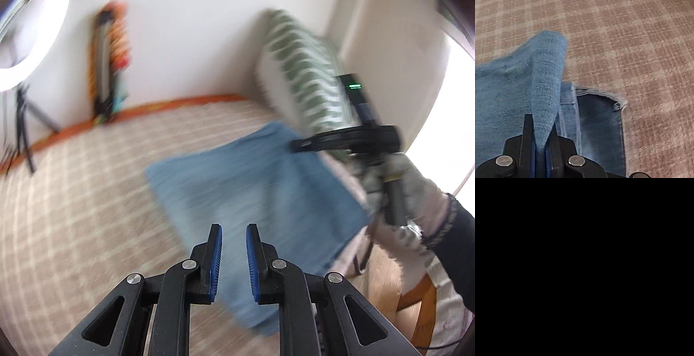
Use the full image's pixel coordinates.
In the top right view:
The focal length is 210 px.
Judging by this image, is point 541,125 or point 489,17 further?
point 489,17

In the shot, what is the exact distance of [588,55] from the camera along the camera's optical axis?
253 millimetres

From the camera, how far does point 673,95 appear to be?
0.223 meters

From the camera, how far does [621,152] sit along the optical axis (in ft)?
0.570

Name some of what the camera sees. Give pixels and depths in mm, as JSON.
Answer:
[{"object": "denim", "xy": [547, 81], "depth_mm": 123}, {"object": "beige checked bed cover", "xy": [669, 47], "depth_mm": 250}]

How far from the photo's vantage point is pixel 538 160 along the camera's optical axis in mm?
92

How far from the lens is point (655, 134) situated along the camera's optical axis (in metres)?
0.206

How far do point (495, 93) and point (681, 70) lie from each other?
21.4 cm

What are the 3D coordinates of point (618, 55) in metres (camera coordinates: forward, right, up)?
(0.249, 0.042, 0.040)

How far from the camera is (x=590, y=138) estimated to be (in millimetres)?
180

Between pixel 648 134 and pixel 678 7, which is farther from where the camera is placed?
pixel 678 7

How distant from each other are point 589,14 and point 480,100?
18.4 cm

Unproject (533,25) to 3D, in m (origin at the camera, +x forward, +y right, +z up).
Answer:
(0.280, -0.071, 0.091)

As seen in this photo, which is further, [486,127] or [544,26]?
[544,26]

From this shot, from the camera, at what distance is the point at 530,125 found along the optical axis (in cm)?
10.4

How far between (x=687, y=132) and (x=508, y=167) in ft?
0.634

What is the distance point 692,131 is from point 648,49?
11.2 centimetres

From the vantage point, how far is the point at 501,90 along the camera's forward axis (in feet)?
0.651
